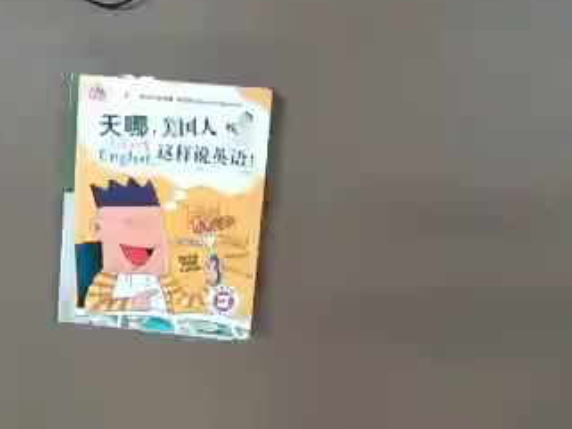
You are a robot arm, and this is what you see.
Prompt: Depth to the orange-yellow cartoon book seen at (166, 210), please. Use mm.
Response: 643 mm

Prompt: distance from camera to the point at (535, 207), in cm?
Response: 67.8 cm

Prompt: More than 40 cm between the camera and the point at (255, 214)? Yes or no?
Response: yes

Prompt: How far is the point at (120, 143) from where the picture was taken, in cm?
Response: 63.1 cm

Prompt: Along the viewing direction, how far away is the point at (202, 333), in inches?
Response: 26.2 in

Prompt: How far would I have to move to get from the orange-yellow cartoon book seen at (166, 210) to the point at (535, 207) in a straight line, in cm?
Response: 35.3 cm

